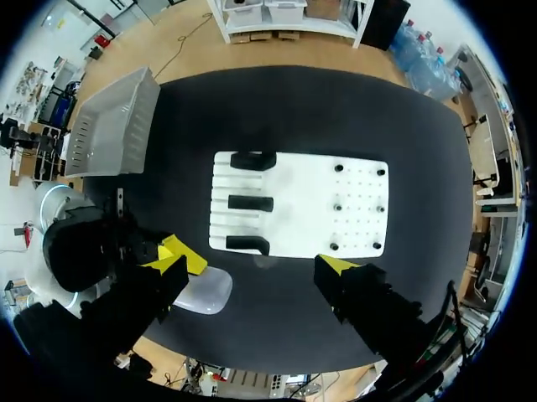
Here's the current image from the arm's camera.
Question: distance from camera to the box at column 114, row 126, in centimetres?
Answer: Close to 34 centimetres.

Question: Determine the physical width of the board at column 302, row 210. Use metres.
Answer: About 0.16 metres across.

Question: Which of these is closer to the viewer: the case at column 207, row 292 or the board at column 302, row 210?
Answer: The case is closer.

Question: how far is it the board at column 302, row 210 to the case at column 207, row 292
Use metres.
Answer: I get 0.19 metres.

